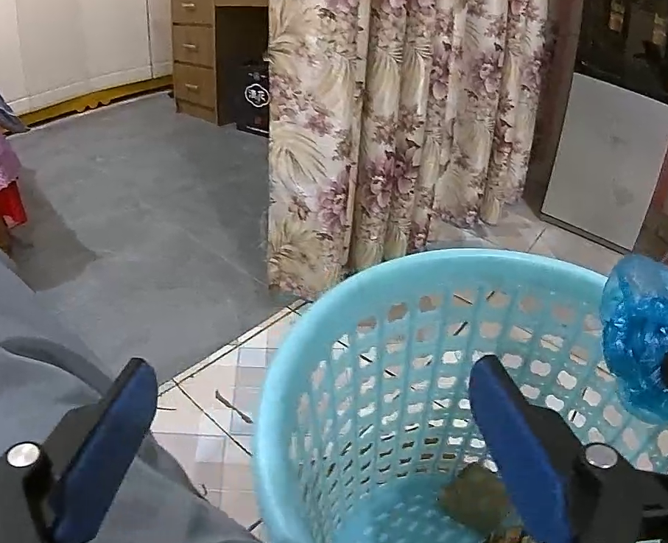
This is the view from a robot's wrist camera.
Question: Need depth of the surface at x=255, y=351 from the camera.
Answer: 88.9 centimeters

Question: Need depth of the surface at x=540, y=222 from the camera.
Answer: 137.9 centimeters

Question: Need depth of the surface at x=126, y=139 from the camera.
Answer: 181.1 centimeters

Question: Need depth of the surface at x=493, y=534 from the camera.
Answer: 32.5 centimeters

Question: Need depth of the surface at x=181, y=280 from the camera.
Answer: 105.4 centimeters

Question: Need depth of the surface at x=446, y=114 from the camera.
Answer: 93.1 centimeters

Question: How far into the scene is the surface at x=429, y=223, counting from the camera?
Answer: 104.4 centimeters

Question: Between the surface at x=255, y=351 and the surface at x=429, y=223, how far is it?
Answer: 48.9 centimeters

